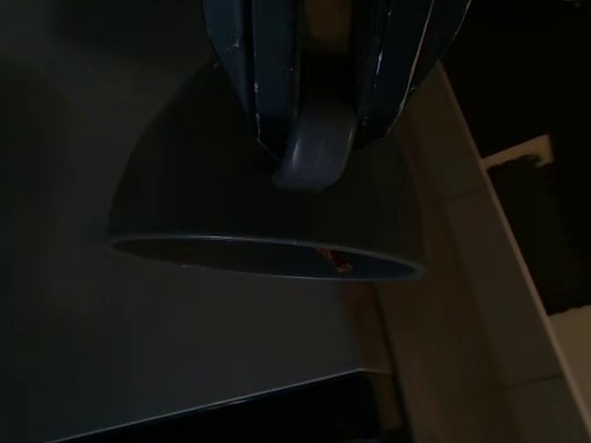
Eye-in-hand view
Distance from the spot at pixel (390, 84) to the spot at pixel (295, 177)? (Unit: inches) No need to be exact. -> 1
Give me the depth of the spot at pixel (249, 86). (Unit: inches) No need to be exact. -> 3
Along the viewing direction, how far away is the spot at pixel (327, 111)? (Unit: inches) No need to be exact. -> 3
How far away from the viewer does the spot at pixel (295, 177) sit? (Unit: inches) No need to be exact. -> 4
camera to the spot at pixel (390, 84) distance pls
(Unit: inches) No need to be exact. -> 3
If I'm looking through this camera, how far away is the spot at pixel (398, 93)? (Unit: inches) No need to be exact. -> 3
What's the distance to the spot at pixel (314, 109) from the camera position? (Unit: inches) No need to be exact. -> 3
